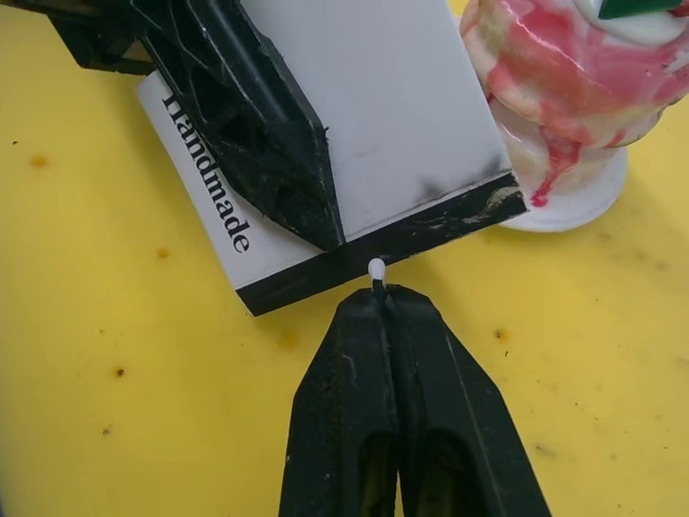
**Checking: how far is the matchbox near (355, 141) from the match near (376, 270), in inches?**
1.3 inches

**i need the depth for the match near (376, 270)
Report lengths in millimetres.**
106 millimetres

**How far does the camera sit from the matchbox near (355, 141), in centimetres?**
9.9 centimetres

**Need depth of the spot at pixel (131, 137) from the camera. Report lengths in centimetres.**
15.6 centimetres

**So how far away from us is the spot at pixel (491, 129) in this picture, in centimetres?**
9.1 centimetres

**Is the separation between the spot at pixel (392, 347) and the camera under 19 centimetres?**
yes

